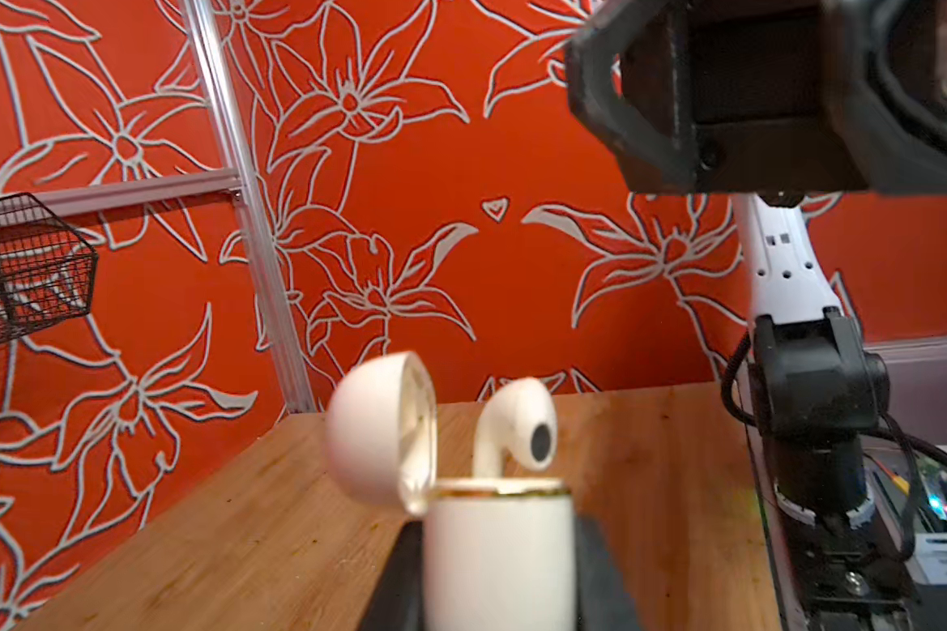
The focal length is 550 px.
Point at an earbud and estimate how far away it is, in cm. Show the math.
Location: (515, 428)
Edges: (476, 427), (556, 427)
Size in the image = 556 - 476 = 80 px
Actual size ≈ 1.2 cm
Depth = focal length × actual size / size in the image = 550 × 1.2 / 80 = 8.2 cm
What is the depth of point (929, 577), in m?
0.362
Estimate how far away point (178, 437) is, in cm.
78.3
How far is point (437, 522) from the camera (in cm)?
7.4
